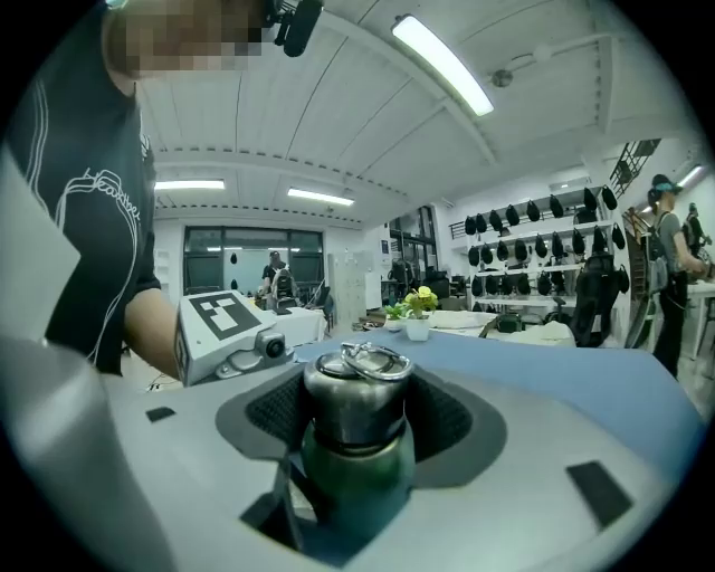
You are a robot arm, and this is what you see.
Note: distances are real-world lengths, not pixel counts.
A straight line from the spot at pixel <335, 211> to the spot at pixel <346, 140> would be 2.28 m long.
The actual distance between the spot at pixel <340, 161> and the spot at pixel <422, 248> is close to 4.63 m.
In camera coordinates, the spot at pixel <346, 140> has a depth of 1.81 m.
Looking through the camera, the spot at pixel <335, 211> is about 4.06 m away.
Relative to the camera, the spot at pixel <229, 225> sits at a depth of 3.39 m.
The spot at pixel <340, 161> lies at roughly 2.23 m from the camera.
For the spot at pixel <422, 248> versus the spot at pixel <479, 353>, the deeper object is the spot at pixel <422, 248>.
